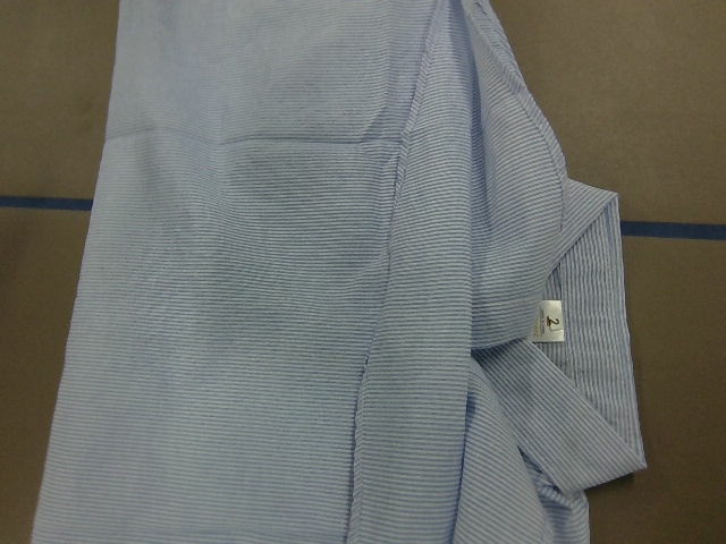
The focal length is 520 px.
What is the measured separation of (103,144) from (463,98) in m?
0.286

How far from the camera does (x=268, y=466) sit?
0.326m

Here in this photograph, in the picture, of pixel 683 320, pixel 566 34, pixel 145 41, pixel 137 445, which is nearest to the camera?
pixel 683 320

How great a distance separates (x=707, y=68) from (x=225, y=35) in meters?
0.352

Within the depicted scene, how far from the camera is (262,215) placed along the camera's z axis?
0.373 meters

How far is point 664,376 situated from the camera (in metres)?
0.305

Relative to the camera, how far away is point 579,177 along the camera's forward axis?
0.342 metres

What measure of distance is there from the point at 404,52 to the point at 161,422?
311mm

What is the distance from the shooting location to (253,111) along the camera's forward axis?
1.315 ft

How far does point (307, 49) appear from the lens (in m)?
0.405

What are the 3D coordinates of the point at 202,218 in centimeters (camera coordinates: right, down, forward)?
(-11.5, -3.7, 37.2)

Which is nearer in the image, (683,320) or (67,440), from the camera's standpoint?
(683,320)

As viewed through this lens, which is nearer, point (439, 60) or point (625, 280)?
point (625, 280)

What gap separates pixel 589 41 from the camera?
362 mm

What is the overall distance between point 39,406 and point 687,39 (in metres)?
0.519

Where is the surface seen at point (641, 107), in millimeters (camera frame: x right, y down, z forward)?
(183, -108, 346)

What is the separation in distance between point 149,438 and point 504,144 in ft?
0.977

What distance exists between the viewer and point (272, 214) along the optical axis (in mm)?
372

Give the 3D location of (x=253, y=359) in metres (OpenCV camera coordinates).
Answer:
(-0.073, 0.059, 0.346)

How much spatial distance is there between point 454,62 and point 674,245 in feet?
0.608

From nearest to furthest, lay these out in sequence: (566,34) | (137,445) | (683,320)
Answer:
(683,320)
(137,445)
(566,34)

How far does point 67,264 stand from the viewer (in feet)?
1.315
